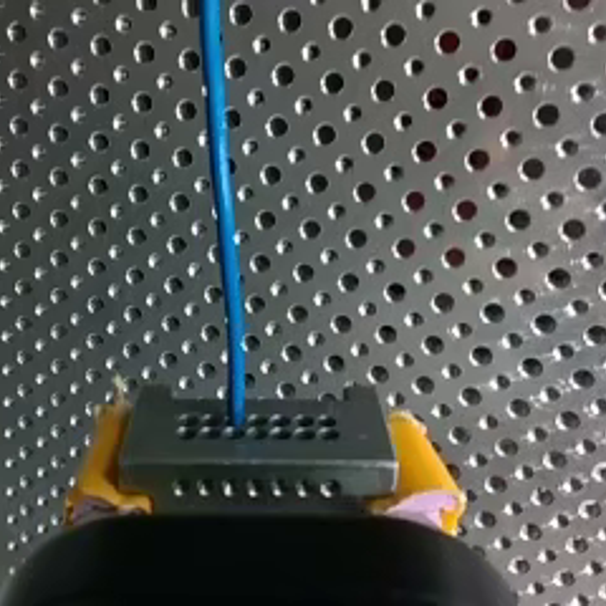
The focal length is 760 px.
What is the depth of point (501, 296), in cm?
30.9
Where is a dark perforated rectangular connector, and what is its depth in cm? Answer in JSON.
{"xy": [306, 460], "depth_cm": 11.1}
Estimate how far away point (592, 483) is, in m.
0.328
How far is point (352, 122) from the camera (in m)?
0.301
